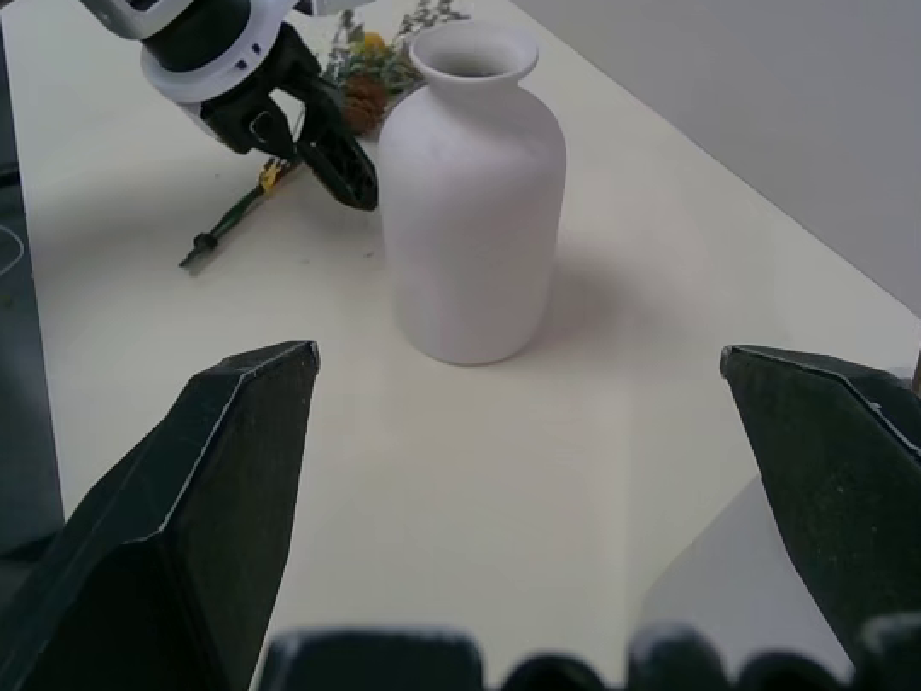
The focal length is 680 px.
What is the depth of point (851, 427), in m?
0.07
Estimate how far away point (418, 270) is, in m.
0.29
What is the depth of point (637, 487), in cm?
28.5
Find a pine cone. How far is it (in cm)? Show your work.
Position in the image: (365, 94)
Edges: (365, 75), (365, 133)
Apparent span = 133 - 75 = 58 px
Real span ≈ 3.7 cm
Distance = focal length × real span / apparent span = 680 × 3.7 / 58 = 43.4 cm
